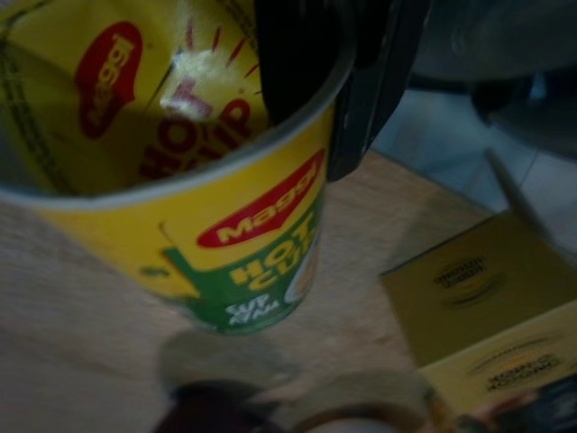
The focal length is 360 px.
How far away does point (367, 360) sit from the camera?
0.32m

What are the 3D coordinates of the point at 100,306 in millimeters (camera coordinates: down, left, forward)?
(56, 126, 237)

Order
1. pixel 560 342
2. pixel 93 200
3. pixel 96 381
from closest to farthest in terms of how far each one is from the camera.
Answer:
pixel 93 200
pixel 560 342
pixel 96 381

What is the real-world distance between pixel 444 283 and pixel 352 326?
0.09m

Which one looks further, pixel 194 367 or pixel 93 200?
pixel 194 367

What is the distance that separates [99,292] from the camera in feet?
0.76

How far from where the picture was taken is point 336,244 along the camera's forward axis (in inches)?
9.35

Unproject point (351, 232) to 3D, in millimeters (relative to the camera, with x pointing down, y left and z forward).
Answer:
(6, -40, 233)

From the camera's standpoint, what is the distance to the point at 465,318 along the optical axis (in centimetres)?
20.8

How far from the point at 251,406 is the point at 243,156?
0.33 metres

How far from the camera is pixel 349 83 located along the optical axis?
0.213 ft

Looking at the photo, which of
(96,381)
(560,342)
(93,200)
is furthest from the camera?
(96,381)

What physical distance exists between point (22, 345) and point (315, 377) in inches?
8.99

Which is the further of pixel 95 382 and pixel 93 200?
pixel 95 382

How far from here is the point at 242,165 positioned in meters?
0.06

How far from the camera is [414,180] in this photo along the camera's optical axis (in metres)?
0.22

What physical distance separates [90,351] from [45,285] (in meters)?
0.07

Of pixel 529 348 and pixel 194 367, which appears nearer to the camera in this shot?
pixel 529 348

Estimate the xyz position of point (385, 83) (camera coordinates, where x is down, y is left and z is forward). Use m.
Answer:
(-0.026, -0.018, 0.067)

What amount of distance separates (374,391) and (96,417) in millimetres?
254

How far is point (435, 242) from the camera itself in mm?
249

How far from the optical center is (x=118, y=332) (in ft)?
0.83

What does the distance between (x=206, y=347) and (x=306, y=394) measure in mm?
119
